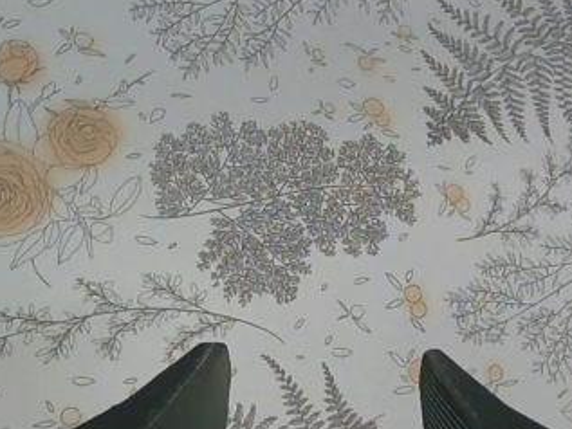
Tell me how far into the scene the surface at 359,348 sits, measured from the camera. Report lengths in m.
Roughly 0.318 m.
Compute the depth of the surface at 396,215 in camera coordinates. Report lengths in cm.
The depth is 34.6 cm.
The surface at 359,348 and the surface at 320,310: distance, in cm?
My estimate is 2.5 cm.
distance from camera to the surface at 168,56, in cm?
32.7 cm.
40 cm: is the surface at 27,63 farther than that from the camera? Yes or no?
no
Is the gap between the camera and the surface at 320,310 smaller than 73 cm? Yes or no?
yes
